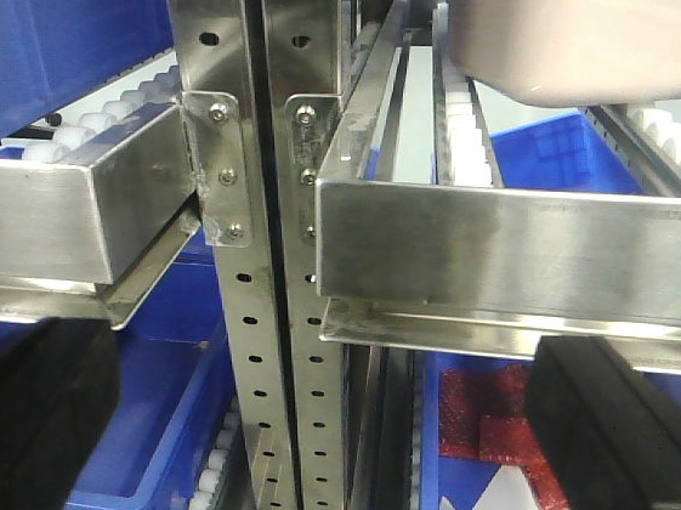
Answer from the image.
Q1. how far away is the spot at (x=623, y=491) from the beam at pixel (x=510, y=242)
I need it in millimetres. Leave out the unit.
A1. 214

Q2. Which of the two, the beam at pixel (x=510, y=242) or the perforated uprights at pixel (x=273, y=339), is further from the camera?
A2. perforated uprights

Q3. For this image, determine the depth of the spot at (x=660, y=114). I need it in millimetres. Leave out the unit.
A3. 459

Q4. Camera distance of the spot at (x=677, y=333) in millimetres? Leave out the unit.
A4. 329

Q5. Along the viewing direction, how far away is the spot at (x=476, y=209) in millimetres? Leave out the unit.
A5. 282

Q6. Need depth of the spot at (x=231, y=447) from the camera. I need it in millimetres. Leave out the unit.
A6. 821

